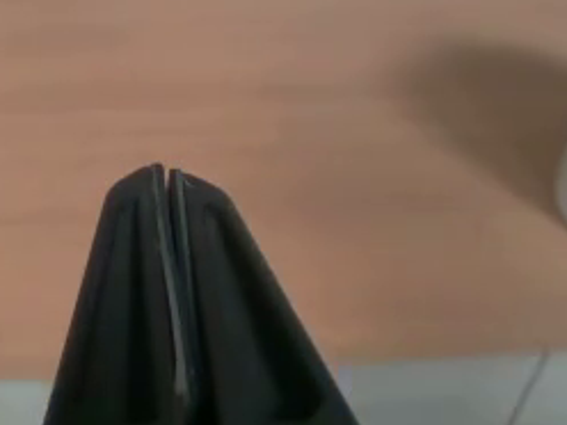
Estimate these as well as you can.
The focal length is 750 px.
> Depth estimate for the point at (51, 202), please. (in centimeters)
Its depth is about 43.8 centimeters.
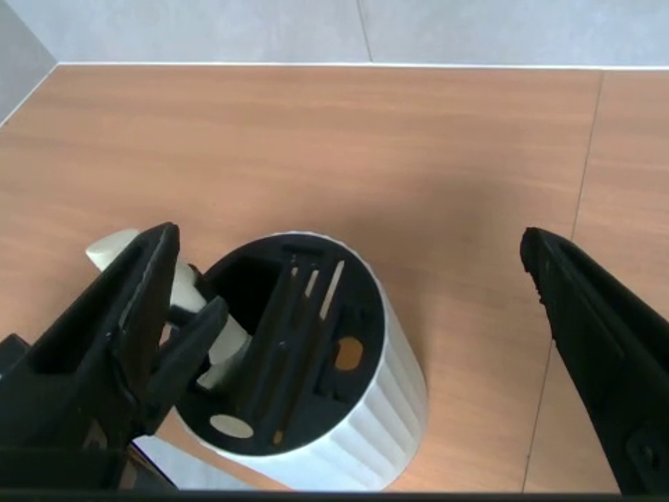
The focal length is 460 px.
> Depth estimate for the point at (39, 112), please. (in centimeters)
Its depth is about 92.6 centimeters.
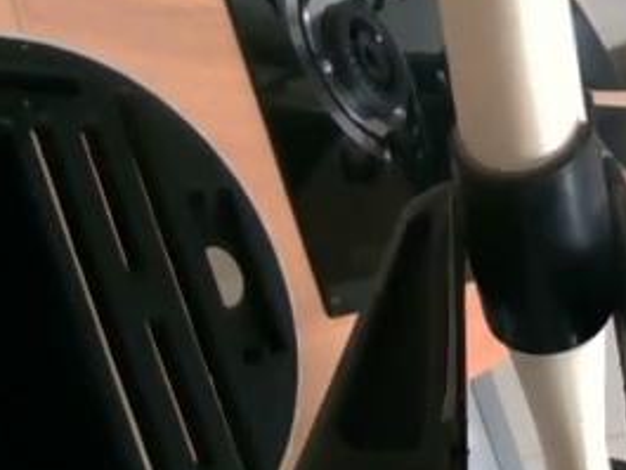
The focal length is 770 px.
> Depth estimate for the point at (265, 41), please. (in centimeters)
Its depth is about 61.2 centimeters.
